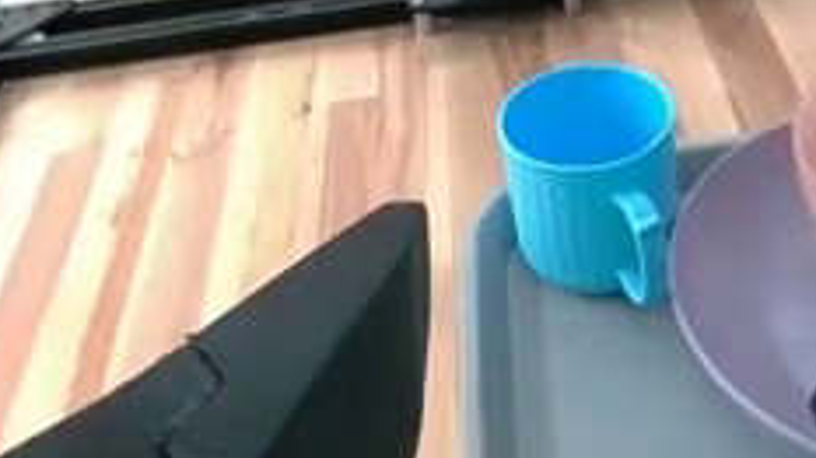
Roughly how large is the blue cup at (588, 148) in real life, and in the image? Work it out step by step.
True size ≈ 11.4 cm
Endpoints: (588, 64), (588, 291)
Size in the image = 291 - 64 = 227 px
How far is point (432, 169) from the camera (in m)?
0.68
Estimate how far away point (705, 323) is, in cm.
51.9
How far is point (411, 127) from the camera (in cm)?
71.6
